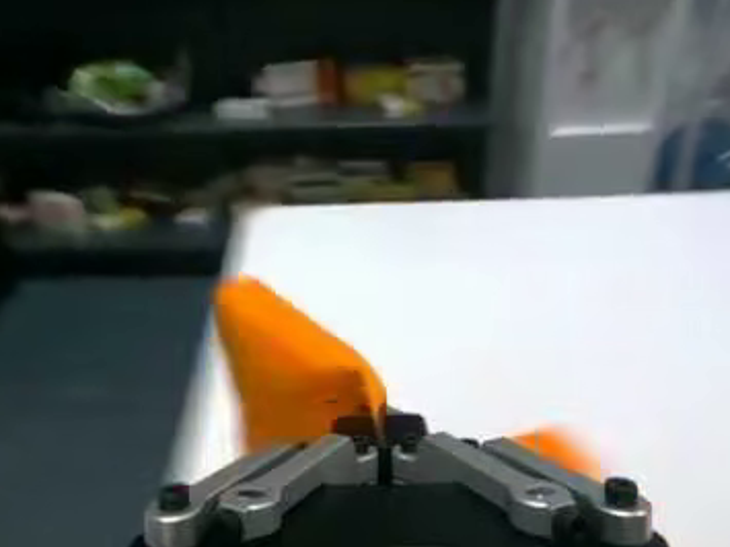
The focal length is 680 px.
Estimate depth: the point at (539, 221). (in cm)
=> 60.7
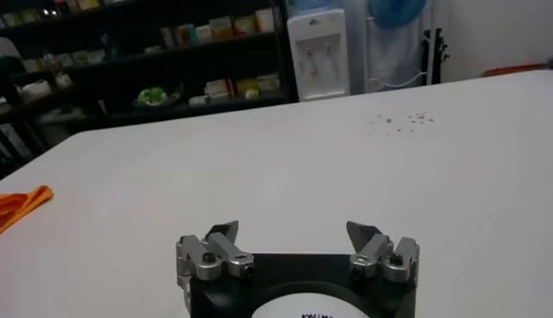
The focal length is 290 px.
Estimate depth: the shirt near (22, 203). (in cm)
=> 51.5
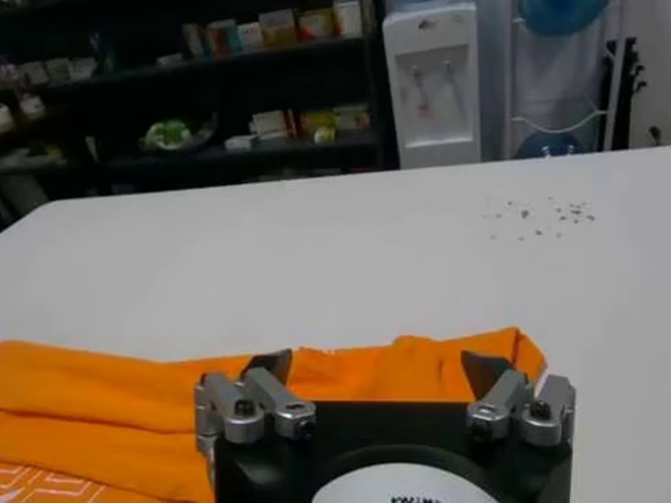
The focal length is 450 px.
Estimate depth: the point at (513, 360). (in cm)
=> 34.4
